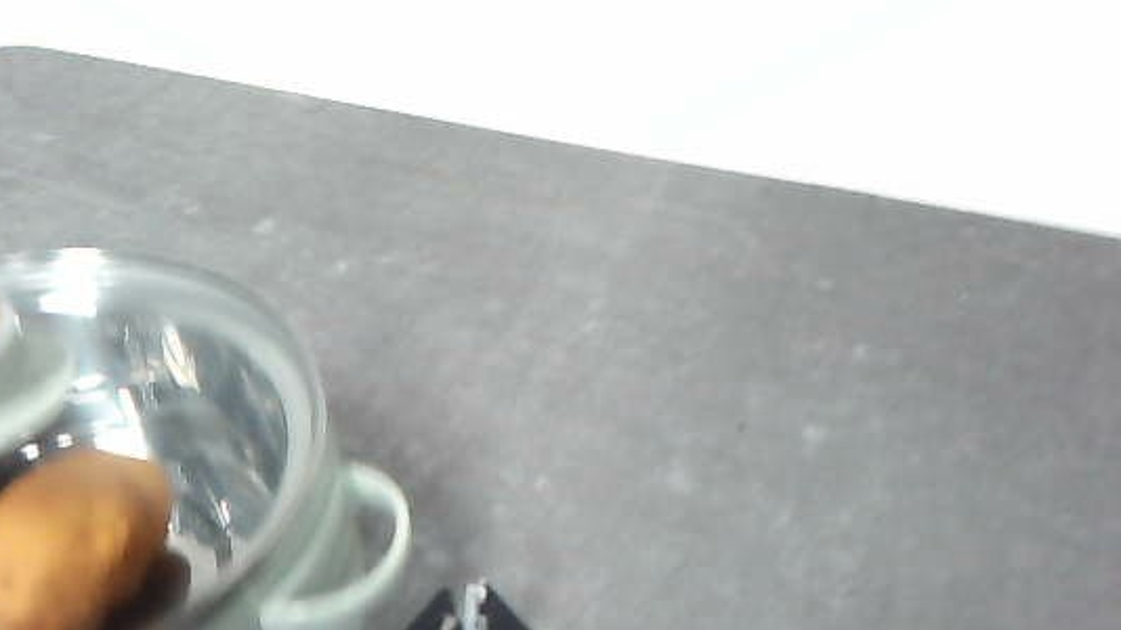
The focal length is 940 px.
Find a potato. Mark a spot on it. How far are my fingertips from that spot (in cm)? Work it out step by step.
Where the fingertips would meet: pixel (465, 612), depth ≈ 13.4 cm
Potato: pixel (64, 551), depth ≈ 36.1 cm
Forward = object depth − fingertip depth = 36.1 − 13.4 = 22.7 cm
Right of the fingertips ≈ -15.3 cm
Down from the fingertips ≈ 2.0 cm
Total distance = √(forward² + right² + down²) = √(22.7² + (-15.3)² + 2.0²) = 27.4 cm
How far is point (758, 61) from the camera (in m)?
0.693
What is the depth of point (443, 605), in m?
0.120
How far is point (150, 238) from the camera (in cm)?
69.8
